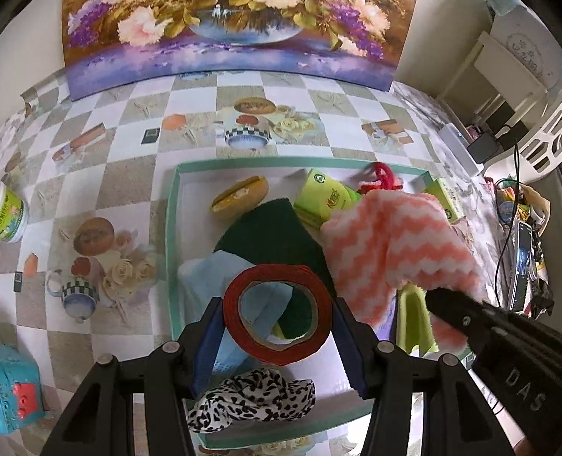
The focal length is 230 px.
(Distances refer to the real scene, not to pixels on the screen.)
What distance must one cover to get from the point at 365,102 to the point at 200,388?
0.413 m

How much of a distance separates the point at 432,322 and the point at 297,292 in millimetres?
91

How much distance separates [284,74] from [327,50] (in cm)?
8.9

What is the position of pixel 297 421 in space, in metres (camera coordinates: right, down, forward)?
(0.015, 0.158, 0.142)

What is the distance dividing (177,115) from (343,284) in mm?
267

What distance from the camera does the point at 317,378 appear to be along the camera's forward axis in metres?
0.164

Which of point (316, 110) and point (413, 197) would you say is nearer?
point (413, 197)

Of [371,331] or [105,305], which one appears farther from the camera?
[105,305]

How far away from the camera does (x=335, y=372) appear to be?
168mm

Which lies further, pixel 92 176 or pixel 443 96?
pixel 443 96

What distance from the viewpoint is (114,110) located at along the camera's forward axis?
23.8cm

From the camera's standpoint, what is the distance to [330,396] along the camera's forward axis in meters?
0.158

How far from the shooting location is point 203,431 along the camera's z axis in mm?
93

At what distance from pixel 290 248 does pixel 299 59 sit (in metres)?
0.326

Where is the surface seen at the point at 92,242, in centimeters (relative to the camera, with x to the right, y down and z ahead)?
(-18.2, 1.1, 17.0)

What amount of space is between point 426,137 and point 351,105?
0.510 ft

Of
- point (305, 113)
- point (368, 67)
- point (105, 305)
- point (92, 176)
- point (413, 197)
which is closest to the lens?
point (413, 197)

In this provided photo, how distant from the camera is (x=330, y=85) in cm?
33.0

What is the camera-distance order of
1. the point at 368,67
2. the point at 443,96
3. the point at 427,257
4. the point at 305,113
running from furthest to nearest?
the point at 443,96
the point at 368,67
the point at 305,113
the point at 427,257

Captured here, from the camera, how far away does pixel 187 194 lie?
20.4cm

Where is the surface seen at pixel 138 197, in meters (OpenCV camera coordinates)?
(-0.140, -0.032, 0.198)

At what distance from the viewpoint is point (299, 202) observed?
198mm

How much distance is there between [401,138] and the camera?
314mm
